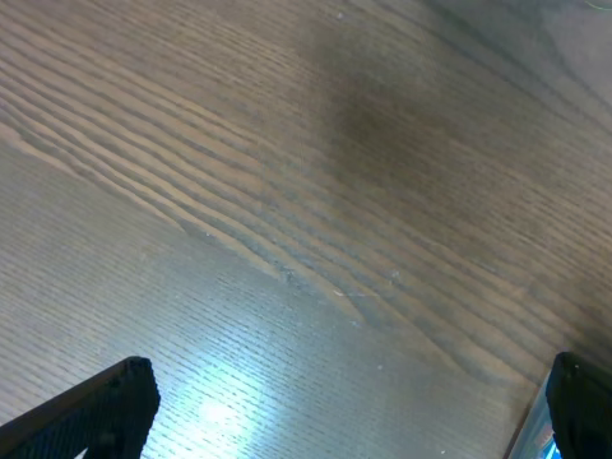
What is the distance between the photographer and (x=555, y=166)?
27.8cm

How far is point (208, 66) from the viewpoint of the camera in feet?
0.972

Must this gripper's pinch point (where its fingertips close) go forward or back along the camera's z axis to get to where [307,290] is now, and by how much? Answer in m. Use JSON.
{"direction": "forward", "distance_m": 0.190}

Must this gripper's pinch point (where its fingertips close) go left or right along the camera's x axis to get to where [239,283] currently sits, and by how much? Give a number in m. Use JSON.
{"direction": "left", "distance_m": 0.052}

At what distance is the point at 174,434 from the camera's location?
0.285m

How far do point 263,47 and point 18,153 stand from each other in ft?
0.602

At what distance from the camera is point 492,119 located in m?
0.283

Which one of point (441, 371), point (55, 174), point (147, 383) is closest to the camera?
point (147, 383)

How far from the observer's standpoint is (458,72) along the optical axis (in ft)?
0.937

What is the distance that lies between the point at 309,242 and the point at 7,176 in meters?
0.212

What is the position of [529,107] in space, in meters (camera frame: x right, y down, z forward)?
(0.160, -0.087, 0.281)

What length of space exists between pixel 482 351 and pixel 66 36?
14.31 inches

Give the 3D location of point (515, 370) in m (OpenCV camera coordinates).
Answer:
(0.145, 0.098, 0.274)

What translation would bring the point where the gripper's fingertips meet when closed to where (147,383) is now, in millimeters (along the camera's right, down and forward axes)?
(-45, 3, 7)

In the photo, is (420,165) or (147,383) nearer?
(147,383)

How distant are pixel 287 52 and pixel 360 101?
6.2cm

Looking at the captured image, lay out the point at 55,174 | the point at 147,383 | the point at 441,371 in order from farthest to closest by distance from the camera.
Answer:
the point at 55,174 > the point at 441,371 > the point at 147,383

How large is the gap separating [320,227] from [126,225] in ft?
0.435

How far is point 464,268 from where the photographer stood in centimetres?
27.9

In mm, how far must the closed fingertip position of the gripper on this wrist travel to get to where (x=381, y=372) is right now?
200

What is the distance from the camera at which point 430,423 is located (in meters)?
0.276

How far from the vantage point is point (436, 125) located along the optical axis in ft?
0.935

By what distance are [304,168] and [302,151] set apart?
1.3 centimetres

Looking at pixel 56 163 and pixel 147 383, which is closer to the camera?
pixel 147 383

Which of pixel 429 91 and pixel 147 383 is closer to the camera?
pixel 147 383

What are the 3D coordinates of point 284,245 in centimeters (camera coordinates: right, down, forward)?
(-1.4, 1.1, 28.7)

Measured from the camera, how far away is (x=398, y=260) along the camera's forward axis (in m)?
0.282
